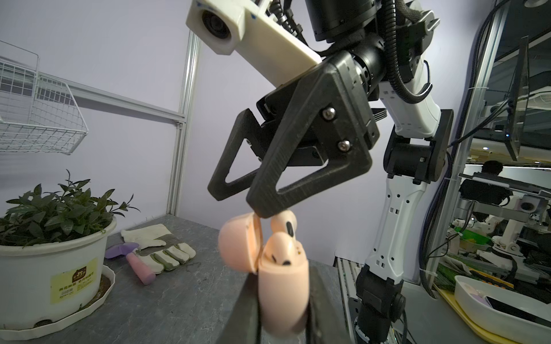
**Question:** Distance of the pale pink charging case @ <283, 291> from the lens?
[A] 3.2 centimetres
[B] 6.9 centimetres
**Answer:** [B] 6.9 centimetres

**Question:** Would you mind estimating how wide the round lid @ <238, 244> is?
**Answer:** 1.9 centimetres

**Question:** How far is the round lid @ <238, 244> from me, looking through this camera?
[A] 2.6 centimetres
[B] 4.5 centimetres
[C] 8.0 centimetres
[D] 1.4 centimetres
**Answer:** [C] 8.0 centimetres

